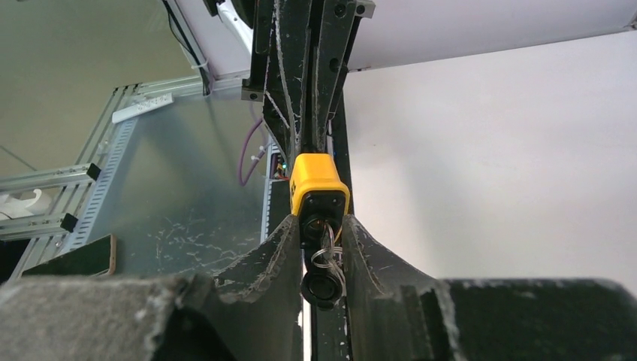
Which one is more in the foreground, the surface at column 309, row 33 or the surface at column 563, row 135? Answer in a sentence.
The surface at column 309, row 33 is the nearer one.
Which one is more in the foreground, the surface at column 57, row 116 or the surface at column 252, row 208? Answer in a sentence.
The surface at column 252, row 208 is the nearer one.
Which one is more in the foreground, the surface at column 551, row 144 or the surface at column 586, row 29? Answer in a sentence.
The surface at column 551, row 144 is the nearer one.
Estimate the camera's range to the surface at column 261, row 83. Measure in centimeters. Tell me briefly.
25.4 centimetres from the camera.
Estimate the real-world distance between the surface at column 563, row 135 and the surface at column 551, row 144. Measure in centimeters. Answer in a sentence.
It's about 3.2 centimetres.
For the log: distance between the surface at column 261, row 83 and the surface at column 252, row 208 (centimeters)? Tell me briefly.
Roughly 34.5 centimetres in a straight line.
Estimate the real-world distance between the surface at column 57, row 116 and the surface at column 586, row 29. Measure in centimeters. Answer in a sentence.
It comes to 172.7 centimetres.
